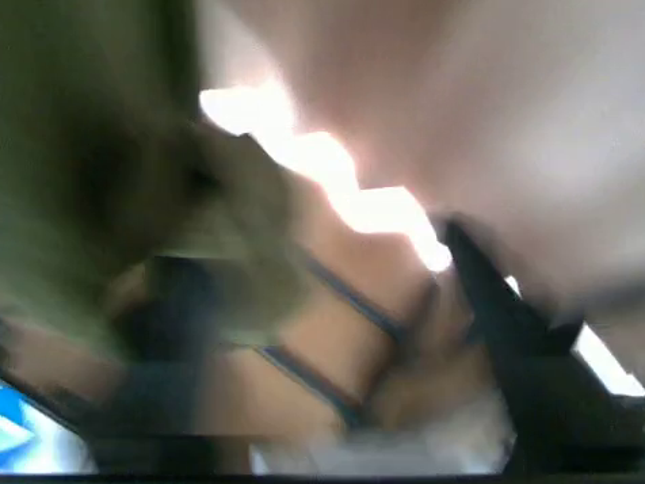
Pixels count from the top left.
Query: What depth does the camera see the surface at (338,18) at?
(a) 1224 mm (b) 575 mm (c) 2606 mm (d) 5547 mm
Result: b
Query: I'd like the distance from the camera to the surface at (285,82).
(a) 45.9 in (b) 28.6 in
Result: b
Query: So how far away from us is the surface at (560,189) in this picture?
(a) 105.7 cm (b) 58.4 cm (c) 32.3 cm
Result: b
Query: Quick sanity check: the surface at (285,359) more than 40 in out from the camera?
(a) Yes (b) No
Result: b
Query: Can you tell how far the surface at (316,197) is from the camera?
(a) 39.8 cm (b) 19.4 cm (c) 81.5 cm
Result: c
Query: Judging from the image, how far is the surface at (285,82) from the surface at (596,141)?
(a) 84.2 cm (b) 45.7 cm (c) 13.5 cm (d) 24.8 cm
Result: b
